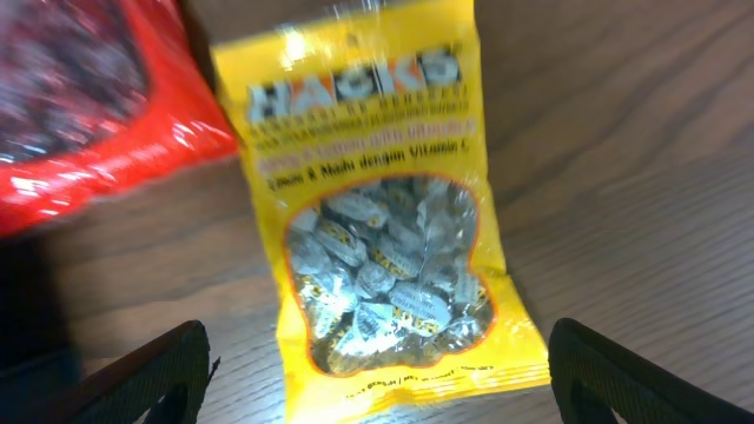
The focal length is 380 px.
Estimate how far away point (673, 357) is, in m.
0.175
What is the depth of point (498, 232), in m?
0.177
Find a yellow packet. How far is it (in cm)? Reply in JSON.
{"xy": [351, 87], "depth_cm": 15.6}
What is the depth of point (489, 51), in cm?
18.1
